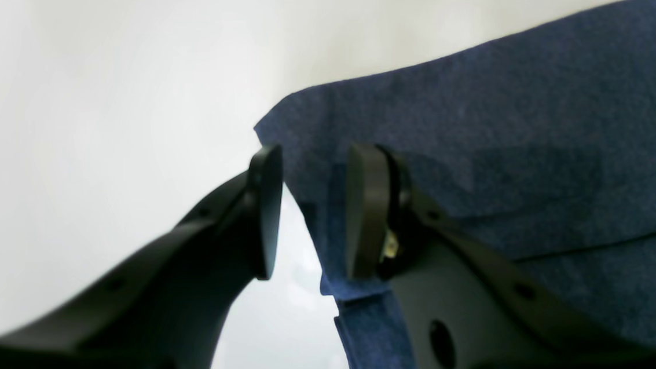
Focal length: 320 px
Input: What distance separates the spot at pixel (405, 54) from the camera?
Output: Estimated at 16 centimetres.
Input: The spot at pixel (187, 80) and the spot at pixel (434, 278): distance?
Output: Estimated: 17 centimetres.
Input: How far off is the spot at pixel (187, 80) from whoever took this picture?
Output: It's about 18 centimetres away.
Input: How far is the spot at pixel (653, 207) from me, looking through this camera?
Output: The spot at pixel (653, 207) sits about 14 centimetres away.
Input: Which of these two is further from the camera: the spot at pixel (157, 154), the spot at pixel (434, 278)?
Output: Farther: the spot at pixel (157, 154)
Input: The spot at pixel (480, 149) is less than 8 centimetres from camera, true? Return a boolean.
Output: False
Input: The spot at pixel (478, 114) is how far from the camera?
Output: About 15 centimetres from the camera.
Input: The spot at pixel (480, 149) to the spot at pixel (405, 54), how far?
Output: Estimated: 6 centimetres.
